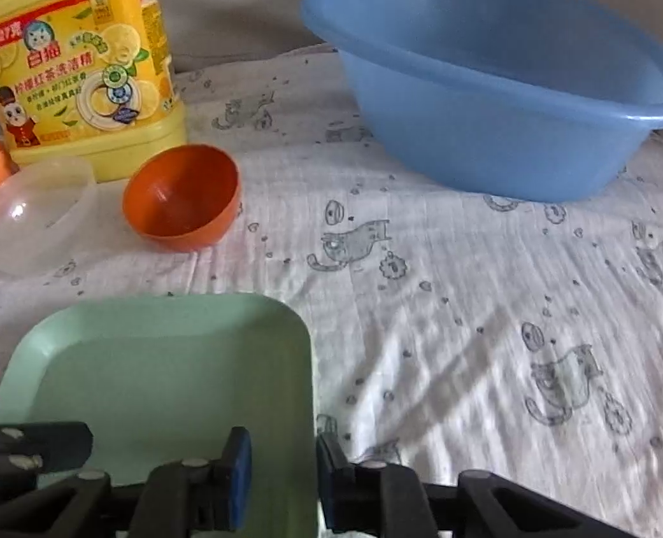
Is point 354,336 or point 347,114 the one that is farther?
point 347,114

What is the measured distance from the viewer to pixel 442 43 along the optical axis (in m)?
0.395

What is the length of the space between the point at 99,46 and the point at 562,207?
12.27 inches

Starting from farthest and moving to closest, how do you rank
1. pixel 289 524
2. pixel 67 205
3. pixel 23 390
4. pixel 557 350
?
pixel 67 205, pixel 557 350, pixel 23 390, pixel 289 524

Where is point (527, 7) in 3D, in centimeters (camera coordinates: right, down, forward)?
(17.8, -23.7, 35.0)

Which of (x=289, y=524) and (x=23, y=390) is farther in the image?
(x=23, y=390)

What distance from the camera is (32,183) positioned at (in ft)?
0.909

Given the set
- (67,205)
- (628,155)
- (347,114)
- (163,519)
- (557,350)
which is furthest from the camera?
(347,114)

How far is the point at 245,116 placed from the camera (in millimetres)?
353

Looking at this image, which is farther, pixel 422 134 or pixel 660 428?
pixel 422 134

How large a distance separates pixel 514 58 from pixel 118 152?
0.350 metres

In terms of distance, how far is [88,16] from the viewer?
24.3 centimetres

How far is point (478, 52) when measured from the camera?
396mm

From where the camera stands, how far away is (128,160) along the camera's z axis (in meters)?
0.317

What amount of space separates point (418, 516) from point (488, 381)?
12.8 centimetres

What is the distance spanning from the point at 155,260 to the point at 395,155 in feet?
0.555

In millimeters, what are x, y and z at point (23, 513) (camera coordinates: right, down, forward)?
(-54, 42, 62)

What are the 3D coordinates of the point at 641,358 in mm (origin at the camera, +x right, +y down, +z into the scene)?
(153, 38, 193)

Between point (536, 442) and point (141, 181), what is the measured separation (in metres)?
0.239

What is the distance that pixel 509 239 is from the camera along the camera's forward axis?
0.255 meters

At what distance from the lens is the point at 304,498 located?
136 mm

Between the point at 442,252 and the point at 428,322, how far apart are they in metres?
0.050

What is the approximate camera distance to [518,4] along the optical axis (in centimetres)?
35.3
